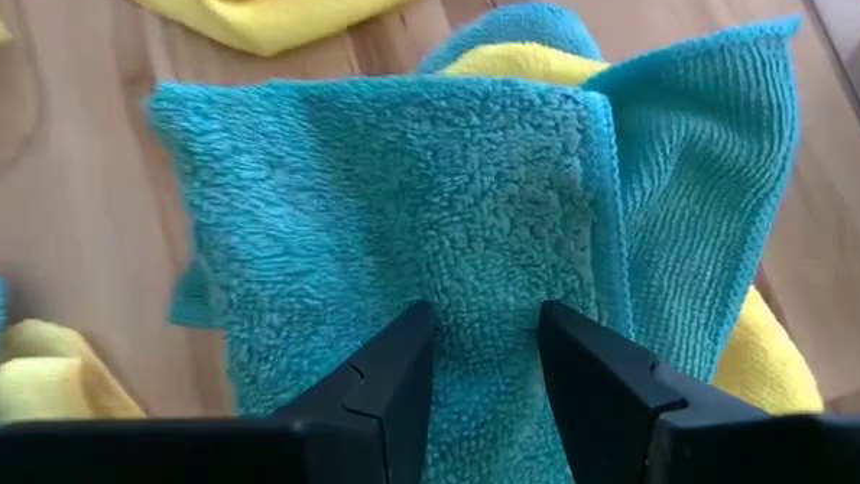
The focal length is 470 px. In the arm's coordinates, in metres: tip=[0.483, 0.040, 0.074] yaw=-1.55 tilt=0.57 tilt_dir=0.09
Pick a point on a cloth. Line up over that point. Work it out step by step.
Cloth: at (480, 340)
Where the gripper would land: (492, 321)
Gap right in the picture ≈ -0.002 m
Gap up in the picture ≈ -0.004 m
Picture right, in the arm's axes = (cos(yaw), sin(yaw)) = (cos(-1.55), sin(-1.55)) = (0.021, -1.000)
Picture up, in the arm's axes = (-sin(yaw), cos(yaw)) = (1.000, 0.021)
Move = gap right × picture right + gap up × picture up = -0.002 × (0.021, -1.000) + (-0.004) × (1.000, 0.021) = (-0.004, 0.002) m
New position = tip + move = (0.483, 0.040) + (-0.004, 0.002) = (0.479, 0.042) m
Length of the move = √((-0.004)² + 0.002²) = 0.004 m
Lined up before moving (within 0.02 m)? 0.004 < 0.02, so yes
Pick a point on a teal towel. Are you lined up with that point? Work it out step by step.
Teal towel: at (482, 255)
Where the gripper would land: (492, 321)
Gap right in the picture ≈ -0.002 m
Gap up in the picture ≈ 0.015 m
Picture right, in the arm's axes = (cos(yaw), sin(yaw)) = (cos(-1.55), sin(-1.55)) = (0.021, -1.000)
Picture up, in the arm's axes = (-sin(yaw), cos(yaw)) = (1.000, 0.021)
Move = gap right × picture right + gap up × picture up = -0.002 × (0.021, -1.000) + 0.015 × (1.000, 0.021) = (0.015, 0.002) m
New position = tip + move = (0.483, 0.040) + (0.015, 0.002) = (0.498, 0.042) m
Length of the move = √(0.015² + 0.002²) = 0.015 m
Lined up (within 0.02 m)? 0.015 < 0.02, so yes
